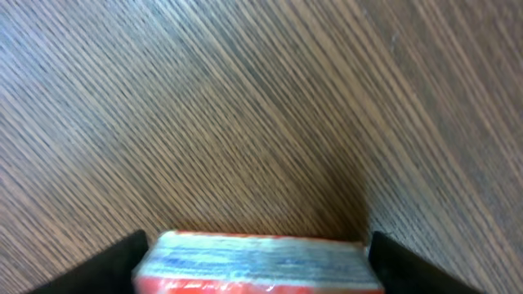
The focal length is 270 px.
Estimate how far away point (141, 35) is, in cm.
9.3
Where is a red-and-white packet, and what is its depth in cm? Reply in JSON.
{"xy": [197, 262], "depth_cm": 8.2}
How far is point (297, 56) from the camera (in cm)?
9.3
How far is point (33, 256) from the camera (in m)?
0.11
